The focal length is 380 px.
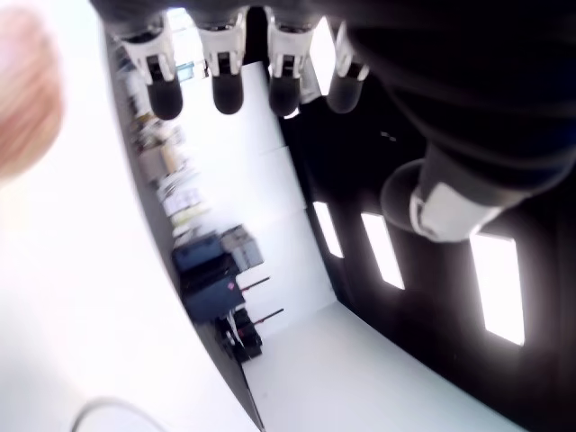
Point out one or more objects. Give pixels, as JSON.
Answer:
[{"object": "apple", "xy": [22, 99]}]

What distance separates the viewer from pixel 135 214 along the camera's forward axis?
63.6 centimetres
